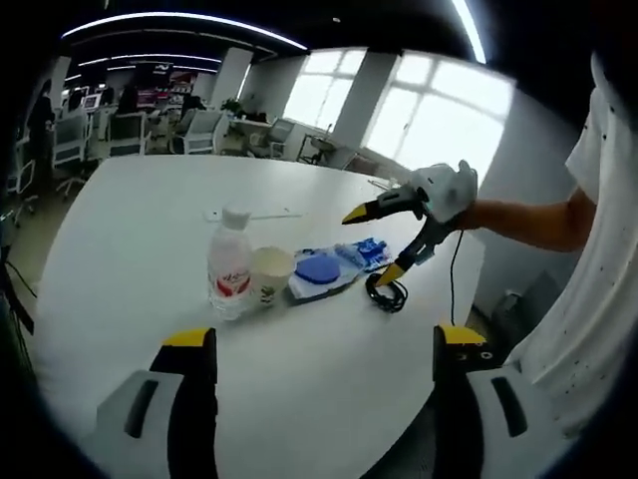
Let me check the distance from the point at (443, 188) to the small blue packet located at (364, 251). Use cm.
34.0 cm
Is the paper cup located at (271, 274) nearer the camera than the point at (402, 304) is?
yes
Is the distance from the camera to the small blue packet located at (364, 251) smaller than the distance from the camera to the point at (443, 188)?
no
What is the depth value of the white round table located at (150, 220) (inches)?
14.5 in
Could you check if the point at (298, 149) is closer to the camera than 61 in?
no
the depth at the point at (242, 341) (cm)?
25.7 cm
